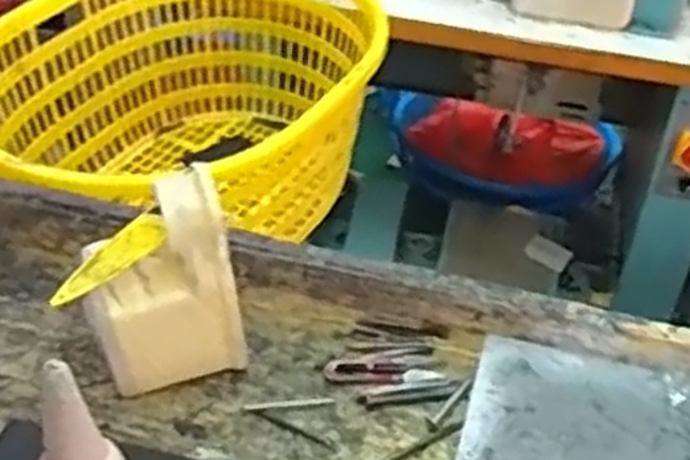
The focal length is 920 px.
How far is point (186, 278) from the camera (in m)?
0.800
